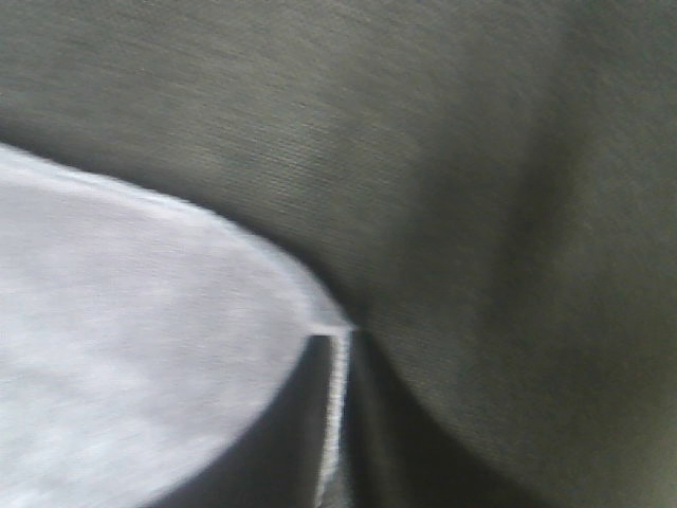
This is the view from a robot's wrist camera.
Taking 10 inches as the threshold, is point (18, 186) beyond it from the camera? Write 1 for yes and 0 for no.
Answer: 0
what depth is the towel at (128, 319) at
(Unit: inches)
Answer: 6.4 inches
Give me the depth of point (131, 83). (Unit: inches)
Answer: 6.3 inches
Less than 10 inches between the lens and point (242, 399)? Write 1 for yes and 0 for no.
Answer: 1
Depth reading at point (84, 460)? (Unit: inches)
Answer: 6.3 inches
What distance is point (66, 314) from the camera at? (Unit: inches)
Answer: 6.3 inches
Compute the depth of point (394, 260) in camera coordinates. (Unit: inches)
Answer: 6.6 inches
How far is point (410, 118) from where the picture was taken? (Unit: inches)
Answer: 6.6 inches
